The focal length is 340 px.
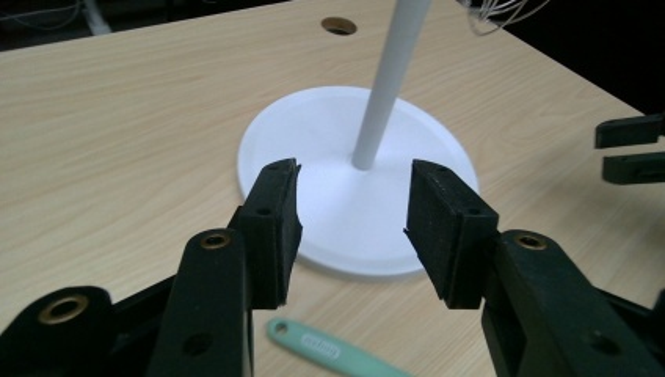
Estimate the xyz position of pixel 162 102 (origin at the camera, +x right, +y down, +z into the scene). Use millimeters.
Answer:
(-161, -81, 320)

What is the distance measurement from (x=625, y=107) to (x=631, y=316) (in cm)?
51.2

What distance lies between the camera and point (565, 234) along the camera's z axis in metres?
0.30

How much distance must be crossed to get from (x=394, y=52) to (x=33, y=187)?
10.78 inches

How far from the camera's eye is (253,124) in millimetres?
305

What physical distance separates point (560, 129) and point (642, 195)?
4.04 inches

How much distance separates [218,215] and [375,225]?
0.12m

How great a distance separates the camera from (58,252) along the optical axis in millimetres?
223

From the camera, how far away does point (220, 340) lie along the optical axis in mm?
51

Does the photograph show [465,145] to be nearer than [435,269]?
No

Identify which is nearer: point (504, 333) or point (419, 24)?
point (504, 333)

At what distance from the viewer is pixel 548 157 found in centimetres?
35.7

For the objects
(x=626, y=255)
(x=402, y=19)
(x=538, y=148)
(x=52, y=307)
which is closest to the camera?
(x=52, y=307)

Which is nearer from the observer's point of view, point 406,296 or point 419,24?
point 419,24

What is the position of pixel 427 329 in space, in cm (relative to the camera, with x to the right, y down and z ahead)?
(6.4, 9.4, 22.9)

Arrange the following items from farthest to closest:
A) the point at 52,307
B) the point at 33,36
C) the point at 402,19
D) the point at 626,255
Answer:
1. the point at 33,36
2. the point at 626,255
3. the point at 402,19
4. the point at 52,307

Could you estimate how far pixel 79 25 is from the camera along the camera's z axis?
4.505 ft

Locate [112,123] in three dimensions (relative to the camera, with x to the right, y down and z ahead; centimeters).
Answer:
(-19.3, -5.7, 29.6)

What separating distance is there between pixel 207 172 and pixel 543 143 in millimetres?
347

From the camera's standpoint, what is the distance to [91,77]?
0.33 meters

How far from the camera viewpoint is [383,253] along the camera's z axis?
246mm

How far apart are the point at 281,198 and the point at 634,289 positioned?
1.067 feet

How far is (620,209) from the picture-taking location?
32.6 centimetres
